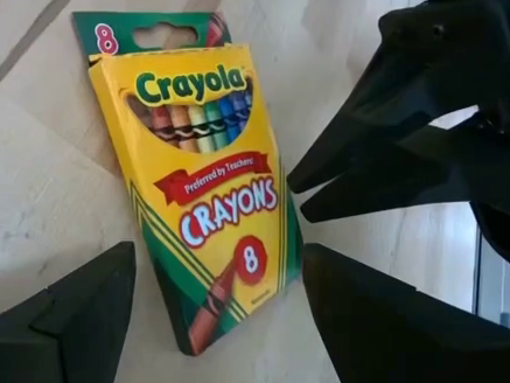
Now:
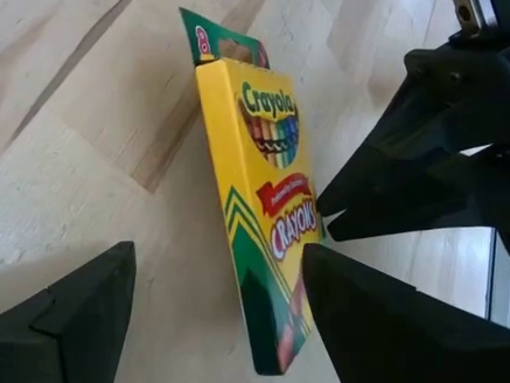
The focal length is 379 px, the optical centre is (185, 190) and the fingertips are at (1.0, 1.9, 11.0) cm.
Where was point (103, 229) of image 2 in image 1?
[66, 215]
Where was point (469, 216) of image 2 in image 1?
[455, 188]
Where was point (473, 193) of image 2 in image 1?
[456, 163]
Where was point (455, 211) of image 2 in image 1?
[438, 184]
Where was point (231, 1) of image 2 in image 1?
out of view
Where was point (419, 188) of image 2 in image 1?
[396, 165]
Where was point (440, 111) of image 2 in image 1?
[419, 73]
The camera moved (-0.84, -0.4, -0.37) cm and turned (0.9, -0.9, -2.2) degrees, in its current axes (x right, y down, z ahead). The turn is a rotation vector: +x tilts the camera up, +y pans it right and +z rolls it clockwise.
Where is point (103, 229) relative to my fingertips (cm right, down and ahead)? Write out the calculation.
Match in image 1: (66, 215)
Lens distortion: small
Without the rotation = (66, 215) rotated by (-0.9, 0.9, 2.2) degrees = (71, 216)
Disparity in x = 71 - 103 = -32 px
Pixels from centre = 71 - 185 = -114 px
Depth = (focal length * move right - pixels from centre * move ahead) / disparity = (379 * (-0.84) - (-114) * (-0.37)) / (-32) = (-318.36 - 42.18) / (-32) = -360.54 / (-32) = 11.3 cm
Right of the camera = (x - centre x) * depth / focal length = (103 - 185) * 11.3 / 379 = -2.4 cm
Down from the camera = (y - centre y) * depth / focal length = (229 - 190) * 11.3 / 379 = 1.2 cm
From the fingertips = (right, down, depth) - fingertips = (-2.4, 1.2, 11.3) - (1.0, 1.9, 11.0) = (-3.4, -0.7, 0.3) cm
Is that point where the fingertips would close? maybe
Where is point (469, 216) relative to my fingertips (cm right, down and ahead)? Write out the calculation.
Match in image 1: (455, 188)
Lens distortion: small, but the shift is too small to rely on once the turn is undone
Depth: about 14.4 cm
Right of the camera = (x - centre x) * depth / focal length = (469 - 185) * 14.4 / 379 = 10.8 cm
Down from the camera = (y - centre y) * depth / focal length = (216 - 190) * 14.4 / 379 = 1.0 cm
From the fingertips = (right, down, depth) - fingertips = (10.8, 1.0, 14.4) - (1.0, 1.9, 11.0) = (9.8, -0.9, 3.4) cm
Is that point where the fingertips would close? no
